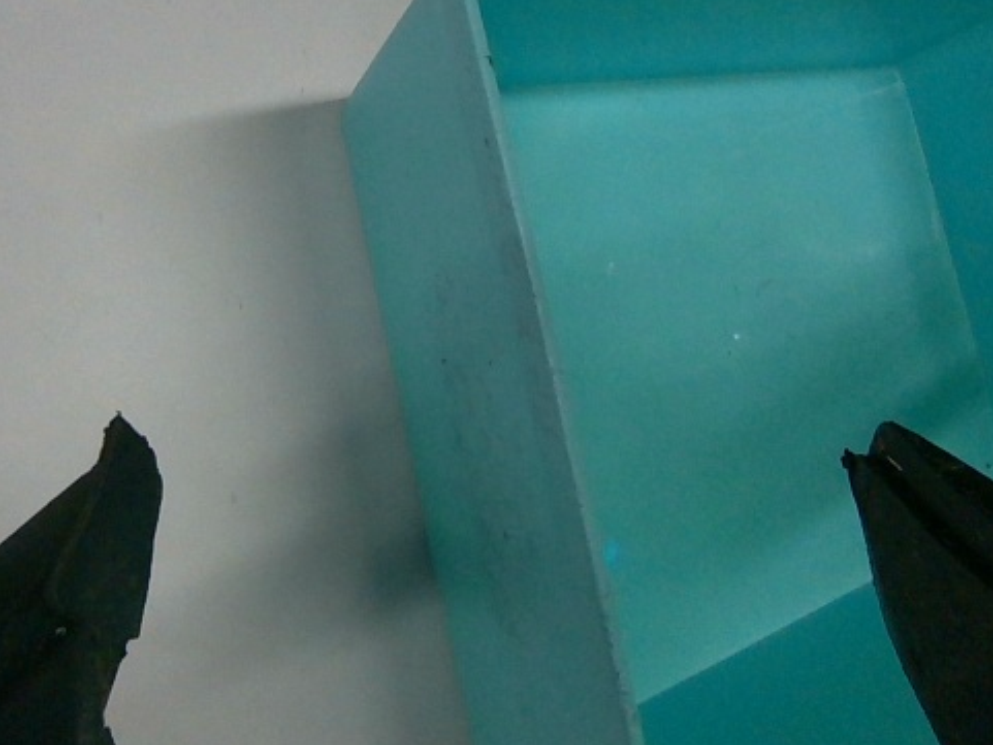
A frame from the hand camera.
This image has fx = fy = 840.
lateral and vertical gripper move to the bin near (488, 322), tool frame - 0.3 centimetres right, 3.4 centimetres down.
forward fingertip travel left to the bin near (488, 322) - 8.2 centimetres.
